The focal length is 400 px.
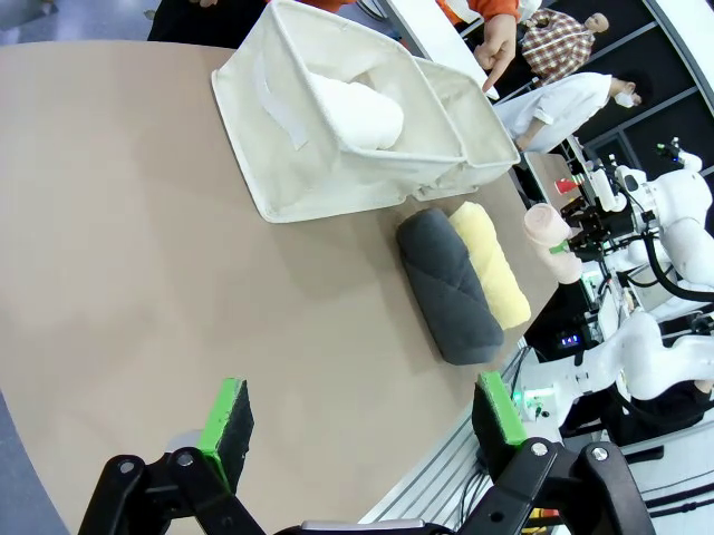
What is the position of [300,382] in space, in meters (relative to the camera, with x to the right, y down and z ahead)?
(-0.054, 0.107, 0.384)

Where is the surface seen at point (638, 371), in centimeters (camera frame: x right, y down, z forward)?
(64.2, 22.3, 74.4)

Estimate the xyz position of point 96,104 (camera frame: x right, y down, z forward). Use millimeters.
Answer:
(-260, -170, 322)

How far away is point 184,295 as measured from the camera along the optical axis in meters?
0.33

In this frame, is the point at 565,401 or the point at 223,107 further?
the point at 565,401

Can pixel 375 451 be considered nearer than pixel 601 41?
Yes

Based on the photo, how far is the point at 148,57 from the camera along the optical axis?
1.257 feet

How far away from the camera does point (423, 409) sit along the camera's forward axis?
490 mm

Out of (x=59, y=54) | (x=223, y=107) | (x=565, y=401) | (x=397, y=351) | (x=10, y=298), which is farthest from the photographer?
(x=565, y=401)

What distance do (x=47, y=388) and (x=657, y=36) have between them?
16.545 ft

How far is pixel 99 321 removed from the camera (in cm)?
27.2

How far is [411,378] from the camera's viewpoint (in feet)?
1.63

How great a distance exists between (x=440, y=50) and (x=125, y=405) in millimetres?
1351

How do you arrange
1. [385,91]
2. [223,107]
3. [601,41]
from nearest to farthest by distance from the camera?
[223,107] < [385,91] < [601,41]

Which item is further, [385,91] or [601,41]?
[601,41]

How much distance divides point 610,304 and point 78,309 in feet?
8.24

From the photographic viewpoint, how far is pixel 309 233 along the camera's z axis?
1.532ft

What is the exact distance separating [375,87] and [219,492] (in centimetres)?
62.4

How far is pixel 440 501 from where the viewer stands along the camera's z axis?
25.83 inches

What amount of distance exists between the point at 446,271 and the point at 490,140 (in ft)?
1.45

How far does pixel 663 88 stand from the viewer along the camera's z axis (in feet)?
9.85

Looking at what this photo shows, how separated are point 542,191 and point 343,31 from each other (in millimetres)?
1611

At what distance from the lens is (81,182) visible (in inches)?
11.53
